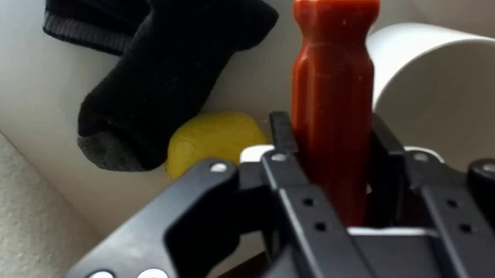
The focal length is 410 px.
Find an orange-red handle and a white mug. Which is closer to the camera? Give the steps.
Orange-red handle: at (335, 74), depth ≈ 13.8 cm
White mug: at (467, 101), depth ≈ 28.2 cm
Compare the depths: 13.8 < 28.2
Answer: orange-red handle
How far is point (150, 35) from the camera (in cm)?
25.9
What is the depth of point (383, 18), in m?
0.296
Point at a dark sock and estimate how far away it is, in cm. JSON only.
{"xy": [174, 18], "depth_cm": 25.2}
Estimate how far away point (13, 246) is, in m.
0.291
